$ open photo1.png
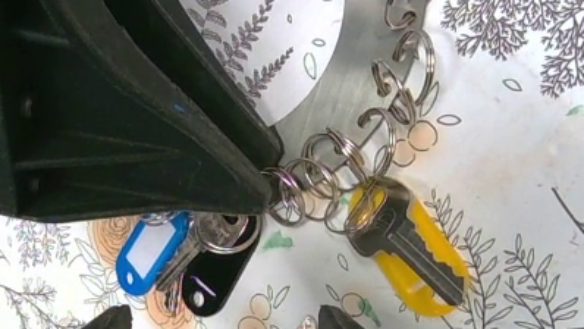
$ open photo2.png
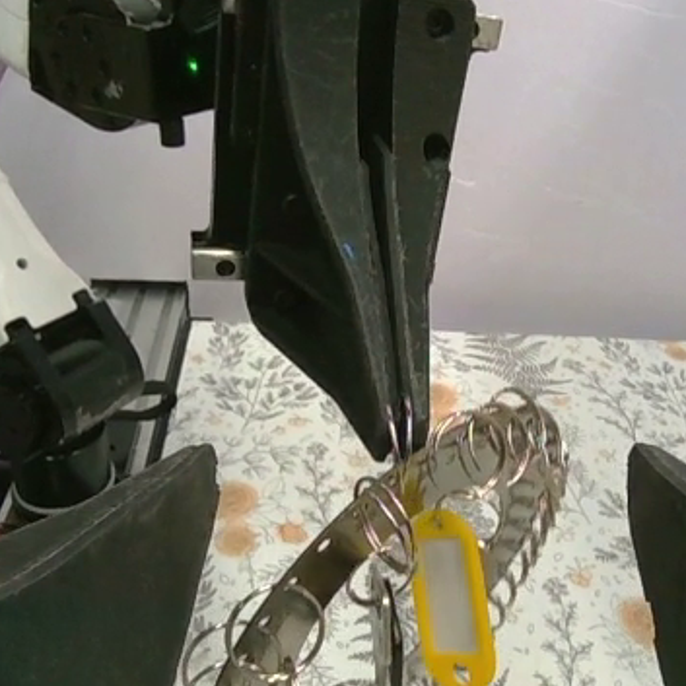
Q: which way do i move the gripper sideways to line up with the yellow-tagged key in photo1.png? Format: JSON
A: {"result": "right"}
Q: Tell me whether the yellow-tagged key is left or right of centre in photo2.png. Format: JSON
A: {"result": "right"}
